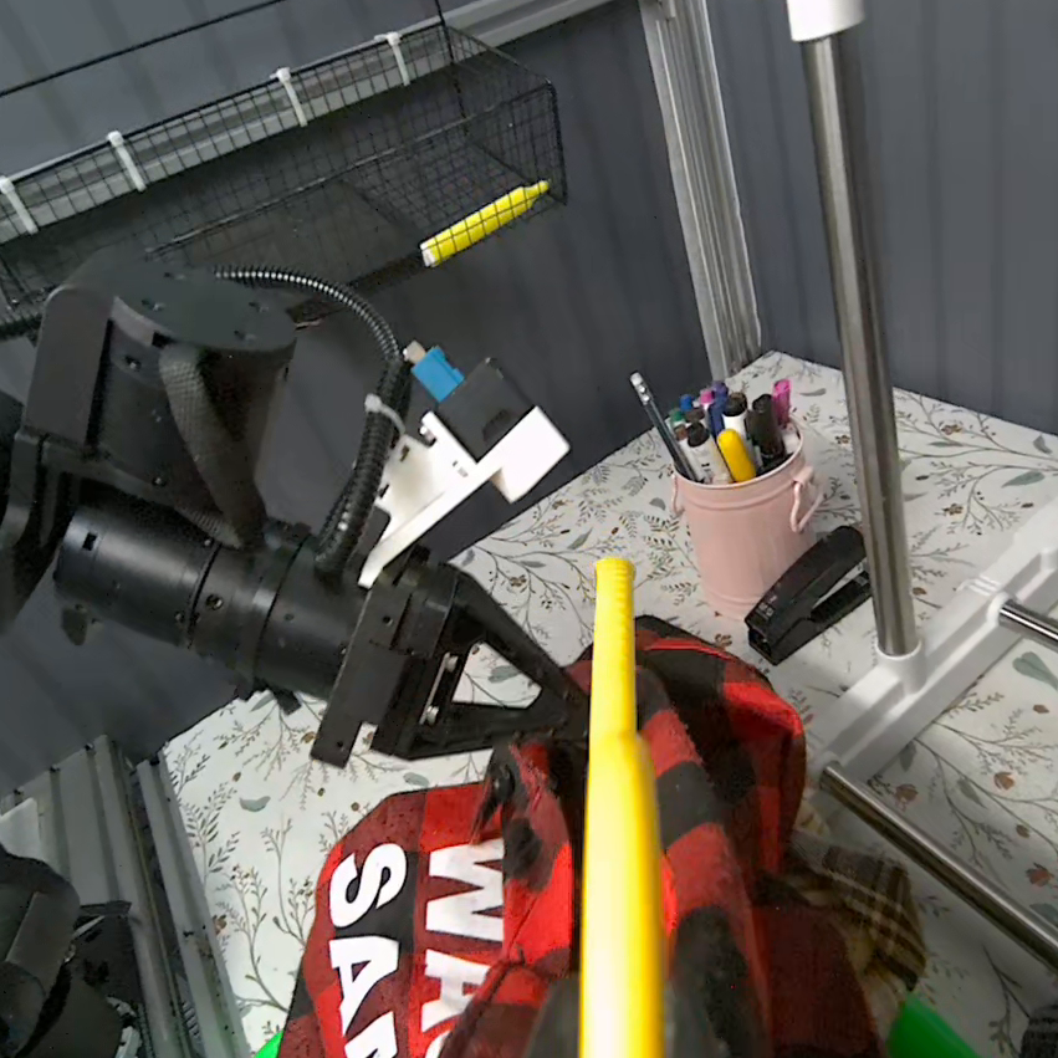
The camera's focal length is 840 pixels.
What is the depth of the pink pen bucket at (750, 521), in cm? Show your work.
Real span ≈ 8.6 cm
Edges: (694, 553), (812, 517)
Span in pixels = sqrt((812 - 694)^2 + (553 - 517)^2) = 123 px
Depth = focal length * real span / span in pixels = 840 * 8.6 / 123 = 58.7 cm
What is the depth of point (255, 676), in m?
0.31
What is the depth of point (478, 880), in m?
0.33
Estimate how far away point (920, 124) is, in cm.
65.5
